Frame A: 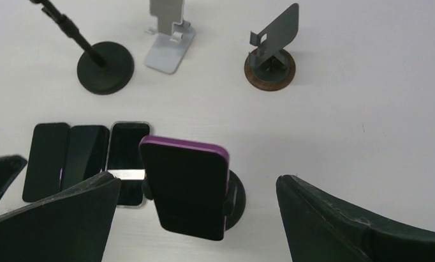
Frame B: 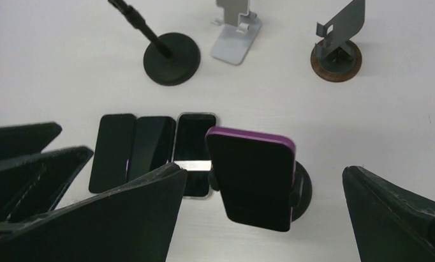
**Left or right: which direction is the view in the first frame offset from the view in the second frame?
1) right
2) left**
1)

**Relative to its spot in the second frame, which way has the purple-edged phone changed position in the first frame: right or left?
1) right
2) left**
2)

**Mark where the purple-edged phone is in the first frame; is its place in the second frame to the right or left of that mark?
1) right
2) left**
1)

